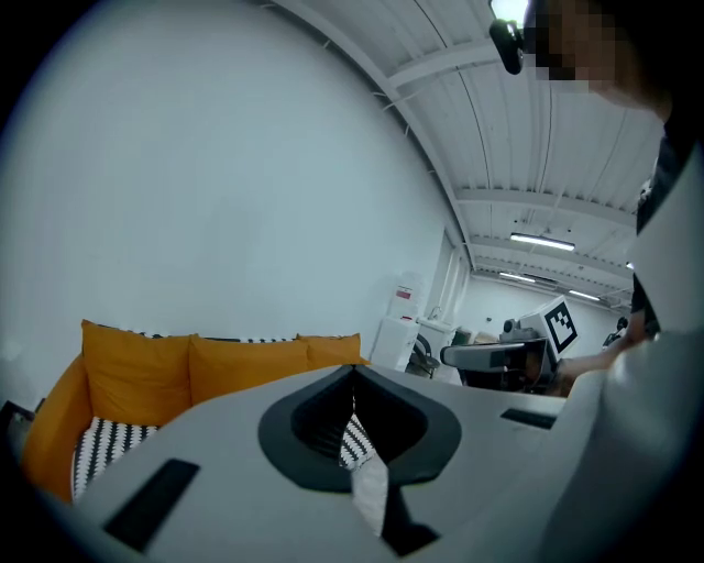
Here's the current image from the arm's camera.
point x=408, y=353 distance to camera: 1.6 meters.
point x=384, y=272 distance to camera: 1.5 meters.
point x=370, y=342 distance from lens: 1.6 meters.
